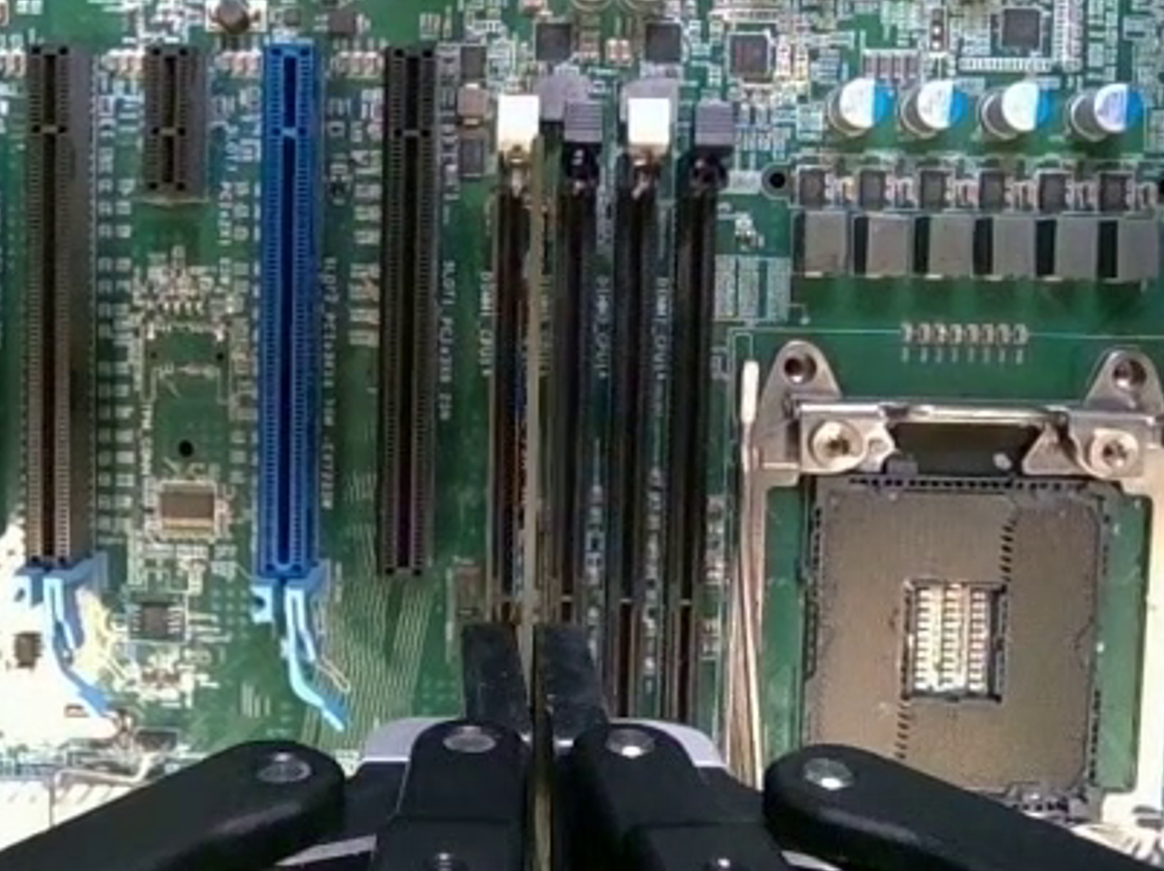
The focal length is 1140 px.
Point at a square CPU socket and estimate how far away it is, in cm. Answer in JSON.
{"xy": [954, 629], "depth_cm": 19.7}
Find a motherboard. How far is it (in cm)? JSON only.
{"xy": [189, 470], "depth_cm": 20.3}
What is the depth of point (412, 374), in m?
0.193
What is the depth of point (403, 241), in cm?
19.2
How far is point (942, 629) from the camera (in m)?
0.197
